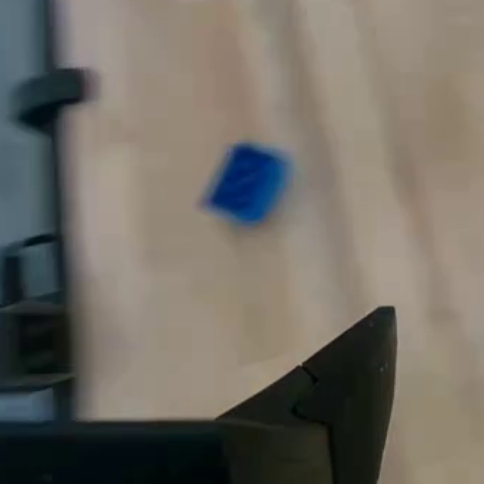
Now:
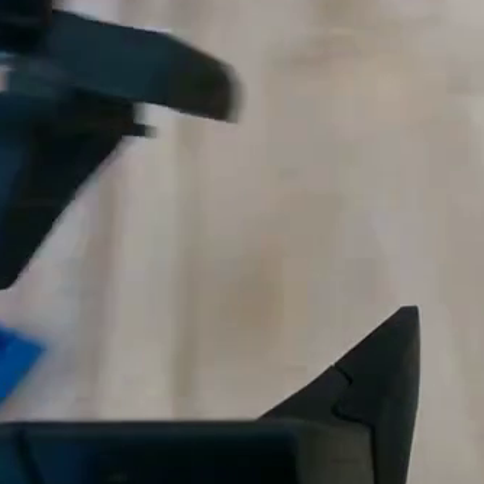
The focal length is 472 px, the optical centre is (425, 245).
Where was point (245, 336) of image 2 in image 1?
[450, 145]
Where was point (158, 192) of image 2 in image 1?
[341, 37]
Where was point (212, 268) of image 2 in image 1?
[407, 95]
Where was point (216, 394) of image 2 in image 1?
[437, 190]
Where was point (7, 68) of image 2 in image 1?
moved
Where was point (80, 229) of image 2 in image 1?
[283, 75]
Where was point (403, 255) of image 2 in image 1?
out of view
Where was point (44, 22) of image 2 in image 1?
moved
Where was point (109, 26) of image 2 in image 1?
moved
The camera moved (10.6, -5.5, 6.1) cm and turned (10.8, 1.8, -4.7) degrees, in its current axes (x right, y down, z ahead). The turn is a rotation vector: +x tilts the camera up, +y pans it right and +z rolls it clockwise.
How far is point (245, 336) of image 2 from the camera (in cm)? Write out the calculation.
Match in image 1: (450, 145)
Lens distortion: small
Corrected for the turn = (450, 145) rotated by (-10.8, -1.8, 4.7) degrees = (439, 237)
Parallax in x = 439 - 245 = 194 px
Pixels from centre = 439 - 425 = 14 px
Depth = (focal length * move right - pixels from centre * move ahead) / parallax = (472 * 10.6 - 14 * 6.1) / 194 = (5003.2 - 85.4) / 194 = 4917.8 / 194 = 25.3 cm
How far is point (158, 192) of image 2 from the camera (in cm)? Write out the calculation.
Match in image 1: (341, 37)
Lens distortion: small
Corrected for the turn = (341, 37) rotated by (-10.8, -1.8, 4.7) degrees = (344, 129)
Parallax in x = 344 - 158 = 186 px
Pixels from centre = 344 - 425 = -81 px
Depth = (focal length * move right - pixels from centre * move ahead) / parallax = (472 * 10.6 - (-81) * 6.1) / 186 = (5003.2 - (-494.1)) / 186 = 5497.3 / 186 = 29.6 cm
